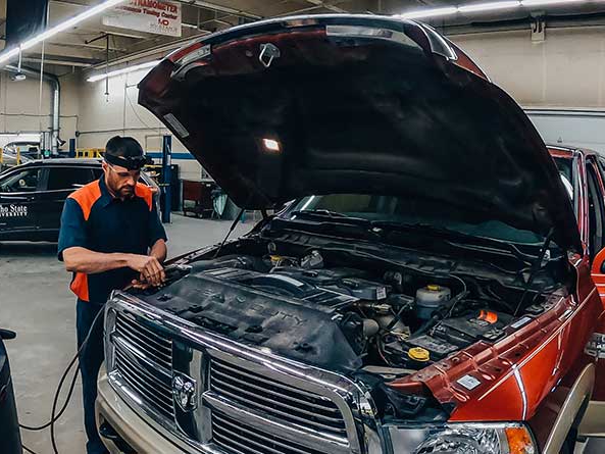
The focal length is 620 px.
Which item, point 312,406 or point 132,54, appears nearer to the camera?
point 312,406

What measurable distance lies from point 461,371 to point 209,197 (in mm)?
12151

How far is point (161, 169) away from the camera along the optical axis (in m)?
14.1

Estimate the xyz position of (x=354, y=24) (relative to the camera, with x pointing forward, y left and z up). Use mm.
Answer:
(1814, -145, 581)

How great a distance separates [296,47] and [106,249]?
1.24m

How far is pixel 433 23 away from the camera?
37.3 ft

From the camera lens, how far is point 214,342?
1676mm

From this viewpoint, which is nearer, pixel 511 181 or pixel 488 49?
pixel 511 181

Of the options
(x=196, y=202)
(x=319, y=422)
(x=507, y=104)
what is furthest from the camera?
(x=196, y=202)

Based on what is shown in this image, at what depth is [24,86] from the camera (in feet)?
64.0

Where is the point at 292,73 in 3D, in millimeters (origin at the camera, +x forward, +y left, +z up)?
(2199, 41, 539)

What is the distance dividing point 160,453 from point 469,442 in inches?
34.1

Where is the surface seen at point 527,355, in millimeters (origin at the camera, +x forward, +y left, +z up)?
(1670, -577, -332)

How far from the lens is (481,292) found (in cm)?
217

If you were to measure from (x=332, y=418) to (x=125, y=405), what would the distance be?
0.85m

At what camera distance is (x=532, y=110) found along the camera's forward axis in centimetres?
1046

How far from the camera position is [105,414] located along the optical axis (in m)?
2.06

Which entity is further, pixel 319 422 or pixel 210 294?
pixel 210 294

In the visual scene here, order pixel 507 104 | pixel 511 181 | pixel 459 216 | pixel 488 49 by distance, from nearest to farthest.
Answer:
pixel 507 104
pixel 511 181
pixel 459 216
pixel 488 49

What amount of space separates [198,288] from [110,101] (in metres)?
18.0

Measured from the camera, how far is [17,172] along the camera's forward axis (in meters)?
8.10

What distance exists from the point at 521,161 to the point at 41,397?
9.45 feet

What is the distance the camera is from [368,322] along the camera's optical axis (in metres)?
1.89
